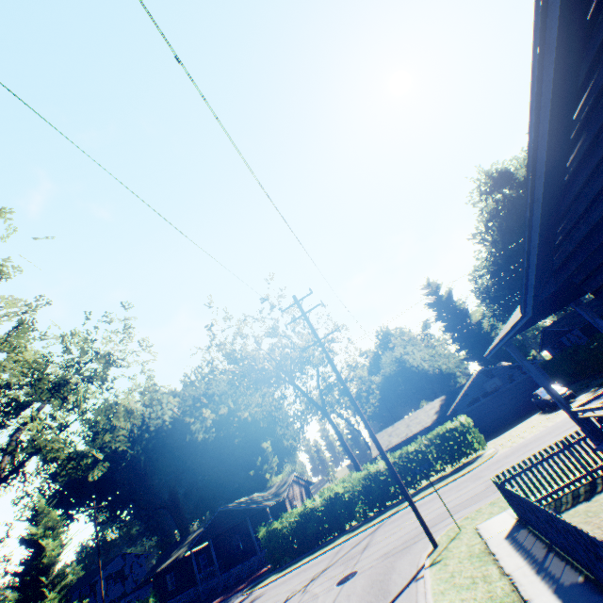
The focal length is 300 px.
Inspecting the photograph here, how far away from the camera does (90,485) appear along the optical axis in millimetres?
54375

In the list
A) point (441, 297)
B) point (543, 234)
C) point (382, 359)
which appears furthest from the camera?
point (382, 359)

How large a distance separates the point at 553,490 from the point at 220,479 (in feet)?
198

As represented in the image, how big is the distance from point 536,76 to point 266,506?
38376 millimetres

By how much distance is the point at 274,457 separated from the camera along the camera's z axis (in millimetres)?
61938

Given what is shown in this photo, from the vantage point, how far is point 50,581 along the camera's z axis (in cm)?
3588

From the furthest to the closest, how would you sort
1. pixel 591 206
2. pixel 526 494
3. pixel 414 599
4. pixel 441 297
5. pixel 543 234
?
1. pixel 441 297
2. pixel 526 494
3. pixel 414 599
4. pixel 543 234
5. pixel 591 206

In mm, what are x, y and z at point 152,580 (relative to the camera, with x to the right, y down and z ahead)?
(-18946, 35441, 38250)

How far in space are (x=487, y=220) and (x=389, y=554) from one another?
5792 centimetres

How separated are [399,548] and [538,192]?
14.9m

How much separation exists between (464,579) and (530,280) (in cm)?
781

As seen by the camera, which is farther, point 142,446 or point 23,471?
point 142,446

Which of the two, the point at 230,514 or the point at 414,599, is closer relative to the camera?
the point at 414,599

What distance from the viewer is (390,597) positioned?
9352 millimetres

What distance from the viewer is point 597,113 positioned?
12.4ft

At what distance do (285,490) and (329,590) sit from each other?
1085 inches

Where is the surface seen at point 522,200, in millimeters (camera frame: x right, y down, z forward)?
(34442, -15789, 47000)

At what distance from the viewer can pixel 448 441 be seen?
78.6 feet

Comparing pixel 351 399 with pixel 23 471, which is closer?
pixel 351 399

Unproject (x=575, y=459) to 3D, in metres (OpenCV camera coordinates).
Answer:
(8.63, 4.98, 9.51)

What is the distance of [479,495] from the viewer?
46.4ft

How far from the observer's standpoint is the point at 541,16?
10.5ft

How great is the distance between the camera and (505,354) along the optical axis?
4747 centimetres
